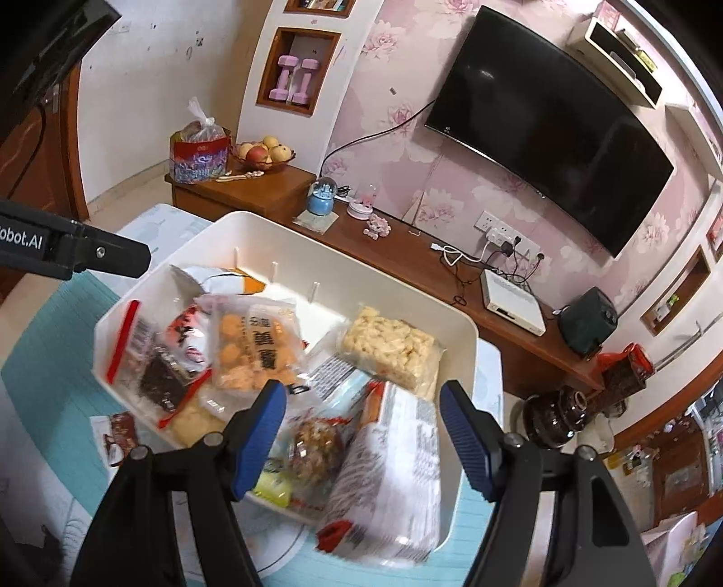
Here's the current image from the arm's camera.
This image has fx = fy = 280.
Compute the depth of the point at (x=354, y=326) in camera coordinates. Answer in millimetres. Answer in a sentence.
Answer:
The distance from the camera to the point at (x=354, y=326) is 279 millimetres.
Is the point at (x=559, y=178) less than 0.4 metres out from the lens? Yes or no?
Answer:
no
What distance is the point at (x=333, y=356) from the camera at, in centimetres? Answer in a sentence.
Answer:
The range from the camera to the point at (x=333, y=356) is 27.9 centimetres.
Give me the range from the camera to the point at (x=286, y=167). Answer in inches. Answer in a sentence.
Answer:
In camera coordinates, the point at (x=286, y=167) has a depth of 40.0 inches.
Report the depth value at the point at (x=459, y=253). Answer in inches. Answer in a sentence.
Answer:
The camera is separated from the point at (x=459, y=253) by 47.5 inches.
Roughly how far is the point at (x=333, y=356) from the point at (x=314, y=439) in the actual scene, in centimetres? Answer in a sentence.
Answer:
The estimated distance from the point at (x=314, y=439) to the point at (x=333, y=356) is 10.3 centimetres.
